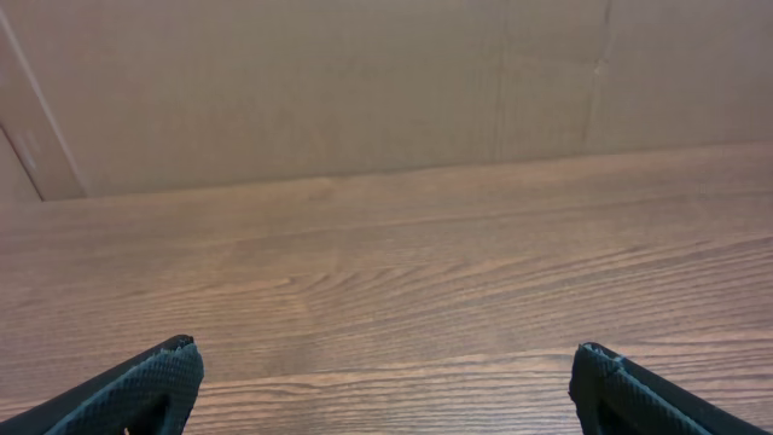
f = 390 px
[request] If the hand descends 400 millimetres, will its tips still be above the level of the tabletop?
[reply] No
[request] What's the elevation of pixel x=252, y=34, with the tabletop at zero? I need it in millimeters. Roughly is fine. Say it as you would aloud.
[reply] Two hundred seven millimetres
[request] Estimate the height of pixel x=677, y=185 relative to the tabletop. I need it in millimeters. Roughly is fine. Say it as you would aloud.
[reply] Zero millimetres
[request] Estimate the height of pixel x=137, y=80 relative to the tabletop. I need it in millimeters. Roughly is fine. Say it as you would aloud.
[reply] One hundred sixty-three millimetres
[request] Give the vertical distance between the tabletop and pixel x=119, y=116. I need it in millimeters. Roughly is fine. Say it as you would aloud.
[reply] One hundred sixteen millimetres
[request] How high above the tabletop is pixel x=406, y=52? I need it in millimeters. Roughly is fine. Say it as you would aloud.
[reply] One hundred seventy millimetres
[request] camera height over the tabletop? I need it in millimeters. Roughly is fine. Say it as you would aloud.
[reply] Two hundred forty-six millimetres
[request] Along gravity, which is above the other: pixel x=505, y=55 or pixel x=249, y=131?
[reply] Pixel x=505, y=55
